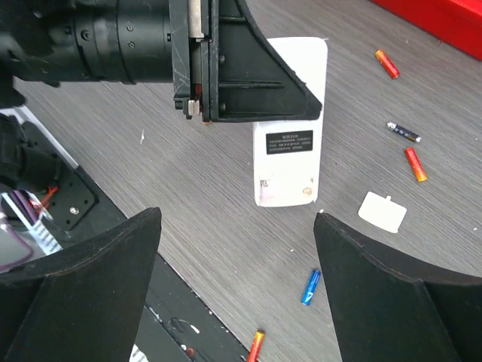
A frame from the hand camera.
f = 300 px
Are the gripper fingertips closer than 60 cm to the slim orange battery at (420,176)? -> yes
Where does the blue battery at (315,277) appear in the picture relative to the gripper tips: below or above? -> below
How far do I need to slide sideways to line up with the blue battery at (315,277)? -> 9 cm right
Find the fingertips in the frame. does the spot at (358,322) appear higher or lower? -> lower
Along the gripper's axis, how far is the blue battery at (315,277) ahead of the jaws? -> 6 cm
